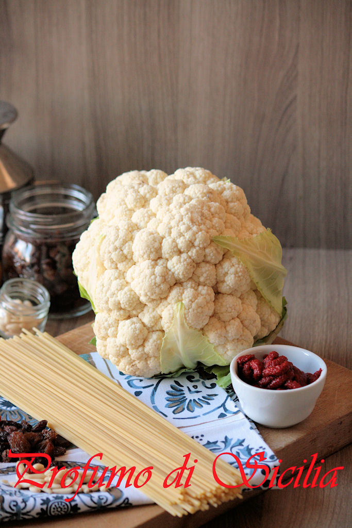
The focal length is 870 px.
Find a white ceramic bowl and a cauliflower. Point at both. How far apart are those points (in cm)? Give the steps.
White ceramic bowl: pixel (284, 399), depth ≈ 64.4 cm
Cauliflower: pixel (178, 271), depth ≈ 70.1 cm
Difference across the image ≈ 12.2 cm
Depth difference = 70.1 − 64.4 = 5.7 cm
Distance = √(difference across the image² + depth difference²) = √(12.2² + 5.7²) = 13.5 cm
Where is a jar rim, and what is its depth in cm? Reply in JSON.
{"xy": [51, 201], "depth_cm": 95.0}
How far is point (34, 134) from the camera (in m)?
1.016
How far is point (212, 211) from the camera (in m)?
0.719
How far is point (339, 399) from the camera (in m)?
0.696
